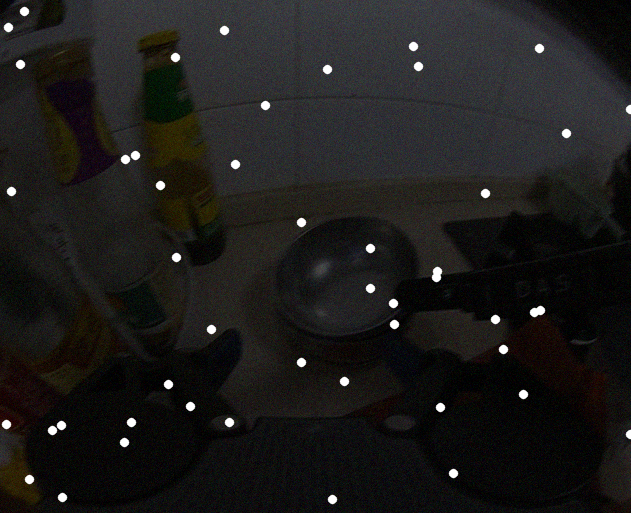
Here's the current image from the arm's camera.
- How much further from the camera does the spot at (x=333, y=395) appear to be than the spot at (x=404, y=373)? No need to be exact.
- 11 centimeters
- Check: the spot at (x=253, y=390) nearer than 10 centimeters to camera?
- nope
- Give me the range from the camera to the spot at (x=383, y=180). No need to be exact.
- 41 centimeters
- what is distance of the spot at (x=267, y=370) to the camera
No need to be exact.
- 24 centimeters
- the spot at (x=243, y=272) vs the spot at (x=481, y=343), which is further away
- the spot at (x=243, y=272)
